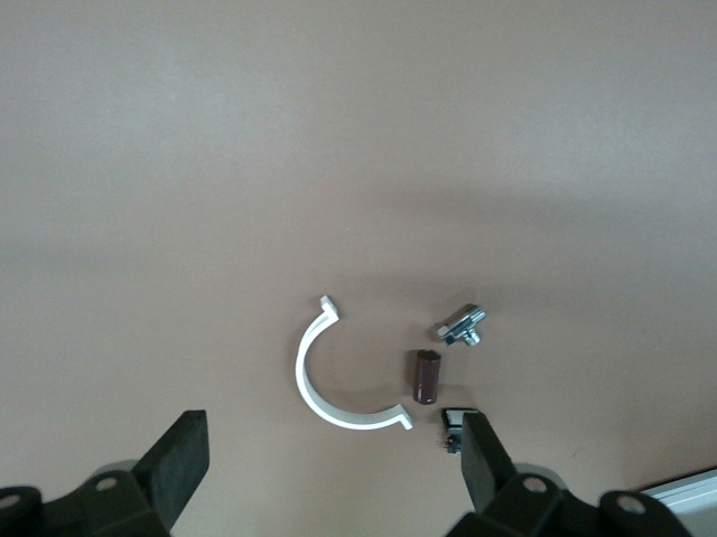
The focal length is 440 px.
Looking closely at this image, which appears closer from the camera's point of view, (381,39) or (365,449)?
(381,39)

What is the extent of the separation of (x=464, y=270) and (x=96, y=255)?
16.60 inches

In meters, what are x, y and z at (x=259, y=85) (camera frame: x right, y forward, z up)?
(-0.106, 0.448, 0.195)

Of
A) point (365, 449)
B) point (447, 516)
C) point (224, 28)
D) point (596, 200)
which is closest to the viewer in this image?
point (224, 28)

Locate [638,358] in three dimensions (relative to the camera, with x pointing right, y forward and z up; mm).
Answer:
(359, 559, -111)

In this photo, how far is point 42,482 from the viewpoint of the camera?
564 mm

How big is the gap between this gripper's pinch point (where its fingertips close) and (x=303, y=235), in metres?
0.349

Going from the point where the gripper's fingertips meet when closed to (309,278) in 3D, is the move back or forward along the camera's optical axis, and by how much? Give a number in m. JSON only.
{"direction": "forward", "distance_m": 0.342}

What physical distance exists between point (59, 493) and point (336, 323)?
43.8 centimetres

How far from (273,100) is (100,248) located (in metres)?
0.257

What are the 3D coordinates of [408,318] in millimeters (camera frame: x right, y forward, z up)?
(56, 526, -54)

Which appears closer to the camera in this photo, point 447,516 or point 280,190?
point 280,190

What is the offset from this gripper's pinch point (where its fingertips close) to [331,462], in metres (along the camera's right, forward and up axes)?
(-0.031, 0.413, -0.191)

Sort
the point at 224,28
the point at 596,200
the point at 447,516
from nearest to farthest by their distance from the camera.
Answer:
the point at 224,28 → the point at 596,200 → the point at 447,516

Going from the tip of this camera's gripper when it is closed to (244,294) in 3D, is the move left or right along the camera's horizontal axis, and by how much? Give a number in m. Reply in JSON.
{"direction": "left", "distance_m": 0.127}

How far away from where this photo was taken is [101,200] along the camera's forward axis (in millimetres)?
471

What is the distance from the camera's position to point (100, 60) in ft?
1.424

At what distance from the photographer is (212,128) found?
0.457 meters

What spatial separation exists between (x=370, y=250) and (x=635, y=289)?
13.12 inches

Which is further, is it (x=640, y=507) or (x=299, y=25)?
(x=299, y=25)

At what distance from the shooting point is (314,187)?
47.9cm

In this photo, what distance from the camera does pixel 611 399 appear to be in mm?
574

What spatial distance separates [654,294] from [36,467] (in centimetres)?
81.7

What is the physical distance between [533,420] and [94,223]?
23.25 inches

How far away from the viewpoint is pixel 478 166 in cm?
48.2

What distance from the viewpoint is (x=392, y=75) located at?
17.80 inches

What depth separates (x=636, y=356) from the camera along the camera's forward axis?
0.558 m
